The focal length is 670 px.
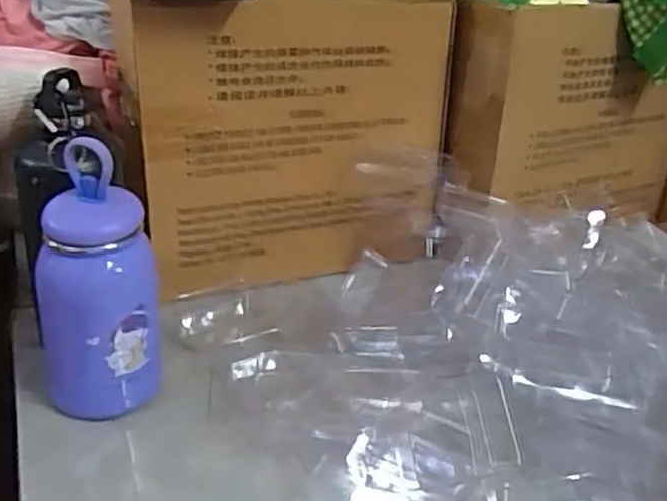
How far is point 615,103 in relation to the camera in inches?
26.00

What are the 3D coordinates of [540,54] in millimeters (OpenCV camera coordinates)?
(185, -175, 571)

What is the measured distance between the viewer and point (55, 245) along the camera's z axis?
0.445 m

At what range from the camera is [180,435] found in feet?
1.631

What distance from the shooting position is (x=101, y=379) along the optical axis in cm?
48.5

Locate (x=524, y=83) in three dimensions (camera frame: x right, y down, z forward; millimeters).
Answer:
(173, -152, 582)

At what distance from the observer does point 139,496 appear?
452 mm

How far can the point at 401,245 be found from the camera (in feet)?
2.137

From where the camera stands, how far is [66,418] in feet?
1.661

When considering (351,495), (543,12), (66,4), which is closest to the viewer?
(351,495)

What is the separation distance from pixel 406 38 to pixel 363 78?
53mm

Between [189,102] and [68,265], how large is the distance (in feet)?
0.573

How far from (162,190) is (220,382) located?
0.168 metres

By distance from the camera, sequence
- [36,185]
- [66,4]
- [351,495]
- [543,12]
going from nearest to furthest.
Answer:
[351,495]
[36,185]
[543,12]
[66,4]

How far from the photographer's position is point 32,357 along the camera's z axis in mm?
565

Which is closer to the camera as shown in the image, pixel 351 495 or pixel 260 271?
pixel 351 495

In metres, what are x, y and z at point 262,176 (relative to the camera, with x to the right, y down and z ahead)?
(-0.062, -0.069, 0.610)

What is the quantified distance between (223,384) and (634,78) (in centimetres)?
49.5

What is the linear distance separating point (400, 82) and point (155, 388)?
0.331 m

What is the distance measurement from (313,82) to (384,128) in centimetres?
8.4

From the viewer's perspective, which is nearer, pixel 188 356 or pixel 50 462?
pixel 50 462

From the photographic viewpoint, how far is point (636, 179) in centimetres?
72.4

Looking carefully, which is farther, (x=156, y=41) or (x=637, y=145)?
(x=637, y=145)
